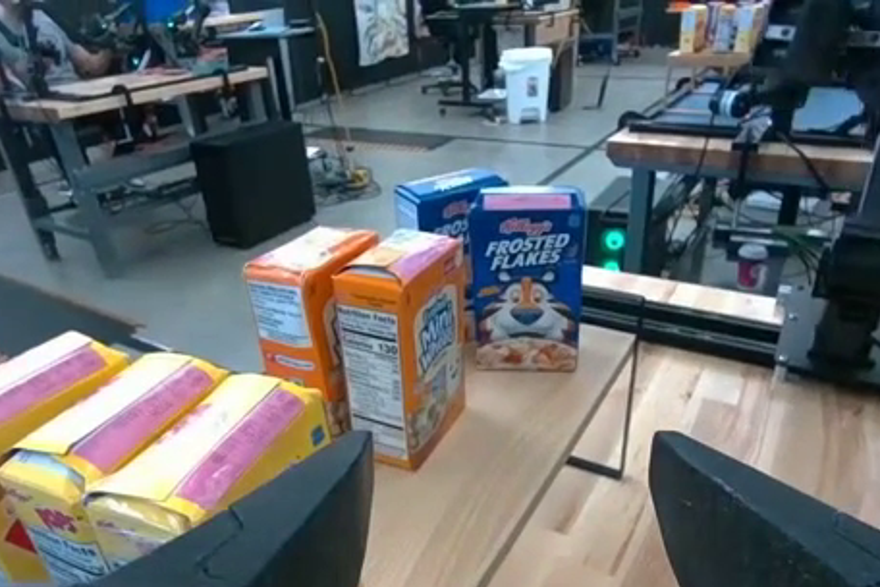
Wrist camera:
**Which way should the camera pan to bring the yellow box at pixel 97,435 to the centre of the view, right or left?**
Left

**If the camera had to face the yellow box at pixel 97,435 squarely, which way would it rotate, left or right?**
Left

